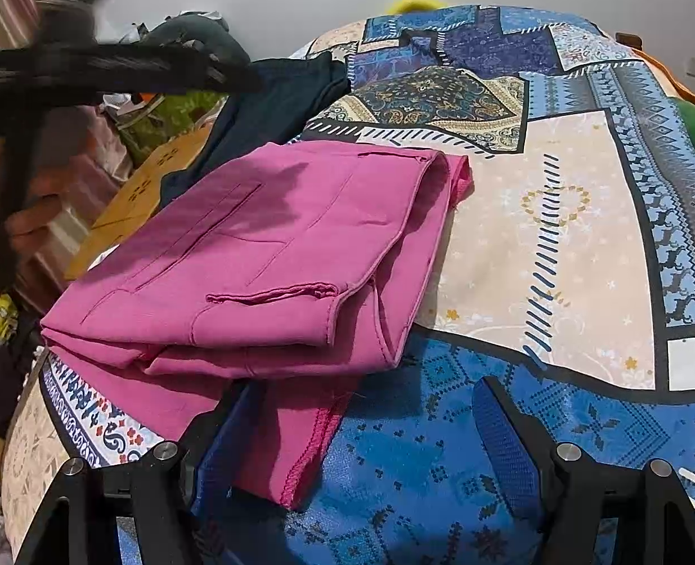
**Find the bed. Give the pixel, then the depth in m.**
573,237, 0.183 m

**What's the depth of the spot at pixel 164,58 in this frame?**
About 0.121 m

**Measure the straight-line distance from the spot at pixel 146,366 to the spot at pixel 622,374.**
About 0.205 m

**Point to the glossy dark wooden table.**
Not visible

